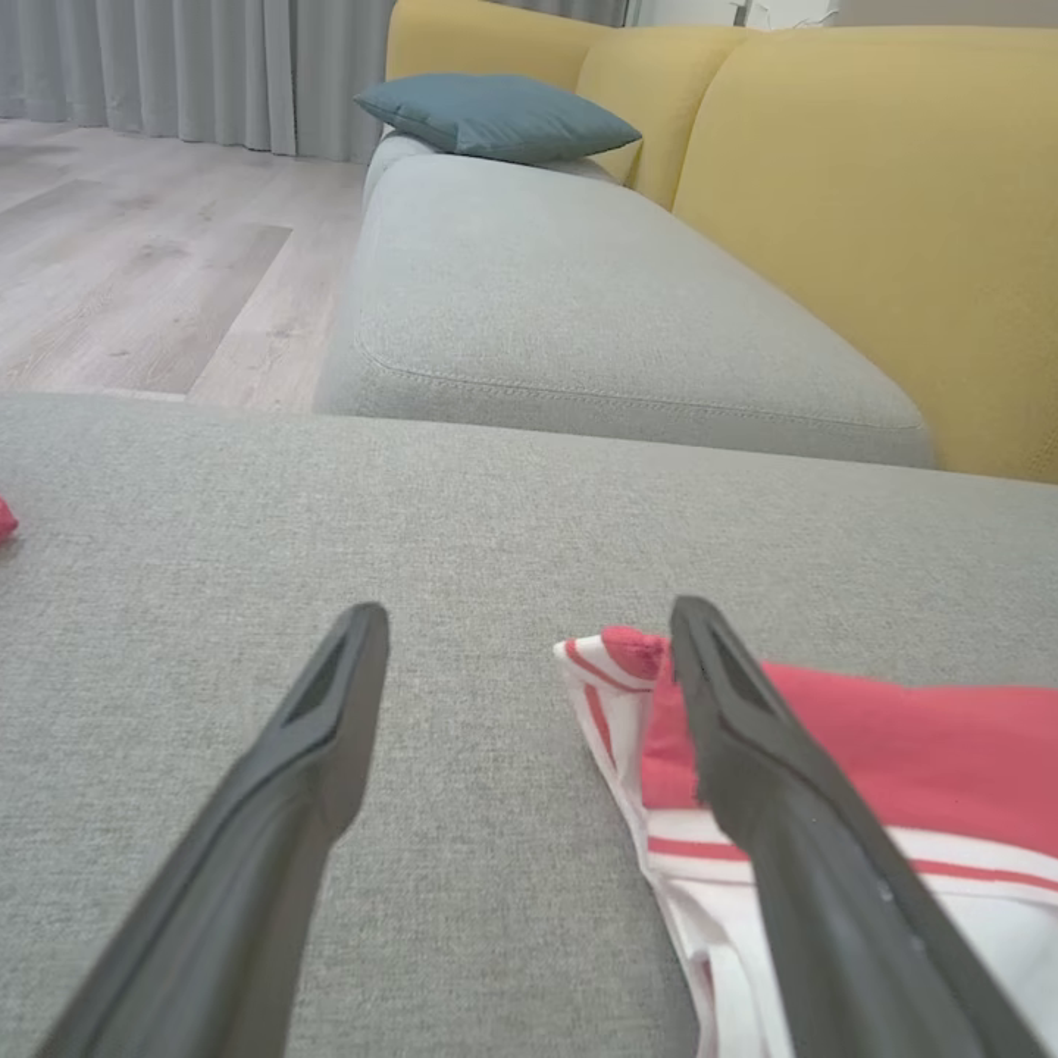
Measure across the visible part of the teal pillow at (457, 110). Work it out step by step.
True size ≈ 66.0 cm
Edges: (357, 96), (640, 136)
Size in pixels = √((640 − 357)² + (136 − 96)²) = 286 px
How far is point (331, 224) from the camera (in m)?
2.295
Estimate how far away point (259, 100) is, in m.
3.102
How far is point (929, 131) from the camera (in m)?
0.763
